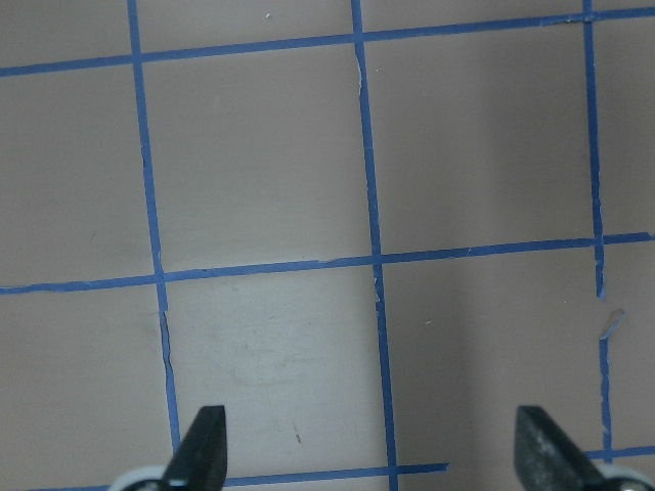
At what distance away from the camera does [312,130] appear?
0.51 m

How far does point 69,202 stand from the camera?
1.701 ft

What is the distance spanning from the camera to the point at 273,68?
1.664ft

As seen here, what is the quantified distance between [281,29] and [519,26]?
25.2 centimetres

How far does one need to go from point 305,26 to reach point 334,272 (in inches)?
10.48

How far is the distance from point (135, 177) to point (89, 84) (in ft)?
0.36

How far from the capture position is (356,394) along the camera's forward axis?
20.74 inches

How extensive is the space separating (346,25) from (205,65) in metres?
0.16

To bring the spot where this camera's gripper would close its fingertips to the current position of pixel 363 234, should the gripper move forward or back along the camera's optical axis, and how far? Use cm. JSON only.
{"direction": "forward", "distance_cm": 35.6}

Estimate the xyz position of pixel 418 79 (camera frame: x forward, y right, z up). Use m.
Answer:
(0.506, 0.092, 0.177)

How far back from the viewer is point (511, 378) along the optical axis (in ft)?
1.72

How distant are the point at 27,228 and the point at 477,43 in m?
0.53

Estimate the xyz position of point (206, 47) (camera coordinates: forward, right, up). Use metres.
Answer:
(0.507, -0.135, 0.212)

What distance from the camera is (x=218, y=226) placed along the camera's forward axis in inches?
20.39

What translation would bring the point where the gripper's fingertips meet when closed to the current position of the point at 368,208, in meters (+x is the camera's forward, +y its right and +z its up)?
(0.354, 0.028, 0.098)

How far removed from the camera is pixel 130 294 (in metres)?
0.52

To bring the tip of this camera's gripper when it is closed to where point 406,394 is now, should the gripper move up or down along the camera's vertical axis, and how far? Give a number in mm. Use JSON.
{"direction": "down", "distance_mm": 108}

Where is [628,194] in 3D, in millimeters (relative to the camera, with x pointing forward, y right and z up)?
(511, 321, 54)

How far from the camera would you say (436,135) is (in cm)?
50.9

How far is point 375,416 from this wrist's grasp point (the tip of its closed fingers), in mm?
393

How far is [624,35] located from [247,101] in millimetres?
409

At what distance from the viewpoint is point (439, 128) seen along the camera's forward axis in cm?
50.9
